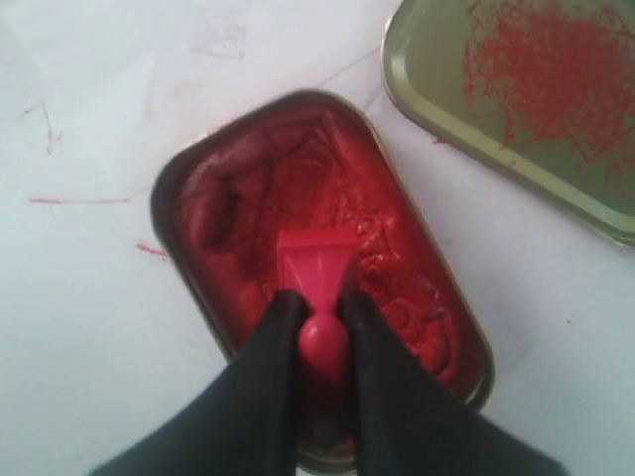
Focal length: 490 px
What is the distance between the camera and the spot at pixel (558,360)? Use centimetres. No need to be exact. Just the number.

19

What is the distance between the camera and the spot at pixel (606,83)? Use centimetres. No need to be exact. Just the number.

18

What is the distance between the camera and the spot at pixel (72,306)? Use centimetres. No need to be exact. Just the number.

19

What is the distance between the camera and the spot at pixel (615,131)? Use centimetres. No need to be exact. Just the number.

18

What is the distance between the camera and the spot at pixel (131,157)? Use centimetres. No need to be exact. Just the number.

19

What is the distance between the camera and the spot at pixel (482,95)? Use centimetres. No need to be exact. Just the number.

18

